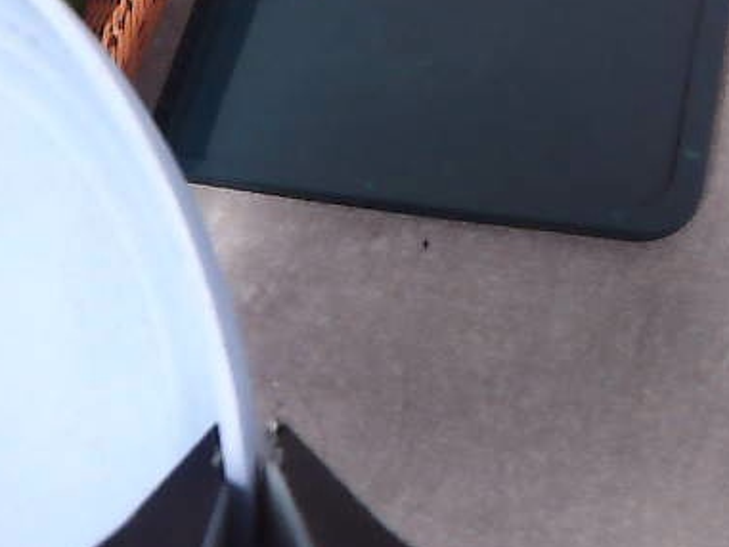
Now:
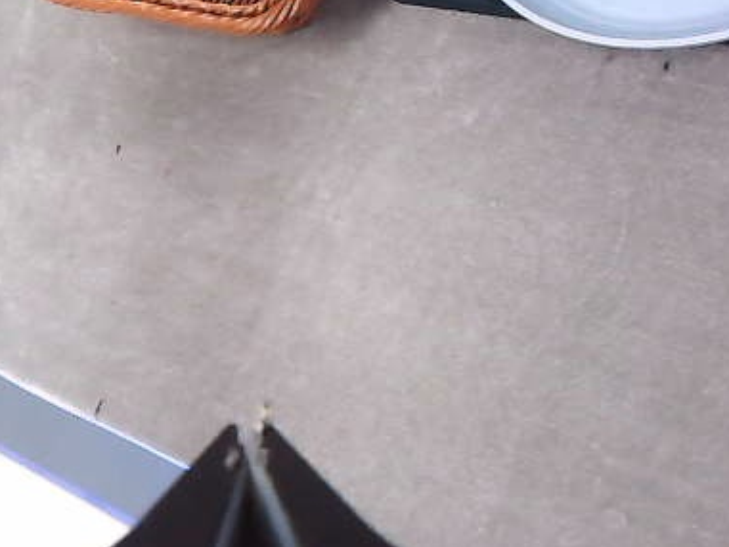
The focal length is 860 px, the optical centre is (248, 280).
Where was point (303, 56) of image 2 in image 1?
hidden
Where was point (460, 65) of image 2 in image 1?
[236, 243]
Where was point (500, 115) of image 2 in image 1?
[277, 293]
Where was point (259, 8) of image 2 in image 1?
hidden
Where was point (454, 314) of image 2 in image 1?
hidden
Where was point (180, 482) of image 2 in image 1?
on the gripper
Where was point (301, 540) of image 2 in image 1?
on the gripper
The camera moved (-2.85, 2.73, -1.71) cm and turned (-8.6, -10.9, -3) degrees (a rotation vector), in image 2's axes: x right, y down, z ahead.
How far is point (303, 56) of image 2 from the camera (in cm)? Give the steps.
Match in image 1: hidden, so can't triangulate
Depth by eye ≈ 47.8 cm
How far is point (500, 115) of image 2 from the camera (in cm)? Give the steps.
Match in image 1: (277, 293)
Lens distortion: small
With the camera's turn undone = (277, 293) rotated by (8.6, 10.9, 3) degrees = (448, 168)
Disparity in y = 168 - 115 = 53 px
Pixels from centre = 168 - 280 = -112 px
Depth = (focal length * move down - pixels from centre * move ahead) / disparity = (860 * 2.73 - (-112) * (-1.71)) / 53 = (2347.8 - 191.52) / 53 = 2156.28 / 53 = 40.7 cm
